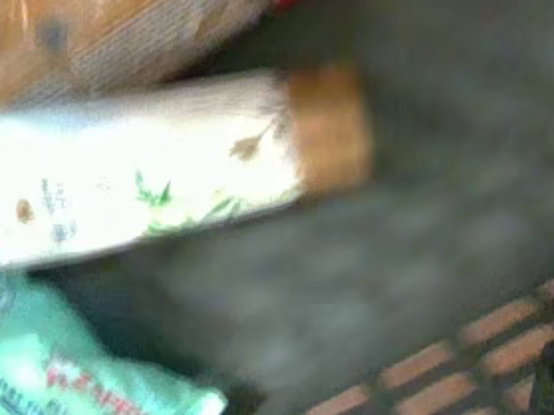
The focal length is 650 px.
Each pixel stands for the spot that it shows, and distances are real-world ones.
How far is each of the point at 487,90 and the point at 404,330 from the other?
10.8 cm

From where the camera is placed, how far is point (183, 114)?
0.23m

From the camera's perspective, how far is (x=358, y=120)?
25.0 cm

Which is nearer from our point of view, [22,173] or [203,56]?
[22,173]

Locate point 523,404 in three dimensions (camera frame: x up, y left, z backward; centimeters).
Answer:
(-6.3, -7.9, -22.0)

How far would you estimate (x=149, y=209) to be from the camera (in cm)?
24.1

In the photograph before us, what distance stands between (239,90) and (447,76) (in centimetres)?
9.3

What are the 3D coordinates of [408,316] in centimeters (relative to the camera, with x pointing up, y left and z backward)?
(-4.6, -5.6, -28.6)

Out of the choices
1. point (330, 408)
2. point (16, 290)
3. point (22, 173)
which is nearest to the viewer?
point (22, 173)

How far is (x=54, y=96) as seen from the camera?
0.24m

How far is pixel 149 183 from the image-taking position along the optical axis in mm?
236

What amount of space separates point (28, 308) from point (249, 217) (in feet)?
0.32

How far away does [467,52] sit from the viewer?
27.4 cm

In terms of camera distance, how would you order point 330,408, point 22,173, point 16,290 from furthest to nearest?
1. point 330,408
2. point 16,290
3. point 22,173

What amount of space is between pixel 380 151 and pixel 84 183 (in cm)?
12.4

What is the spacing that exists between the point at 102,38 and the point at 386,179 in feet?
0.43

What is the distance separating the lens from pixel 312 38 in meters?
0.27

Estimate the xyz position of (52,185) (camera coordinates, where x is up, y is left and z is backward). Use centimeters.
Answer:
(0.8, 8.3, -23.2)

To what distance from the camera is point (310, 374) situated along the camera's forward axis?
0.952 ft

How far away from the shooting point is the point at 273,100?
239mm

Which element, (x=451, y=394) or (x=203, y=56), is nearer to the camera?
(x=451, y=394)

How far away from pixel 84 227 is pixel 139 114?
48mm

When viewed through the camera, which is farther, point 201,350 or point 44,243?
point 201,350
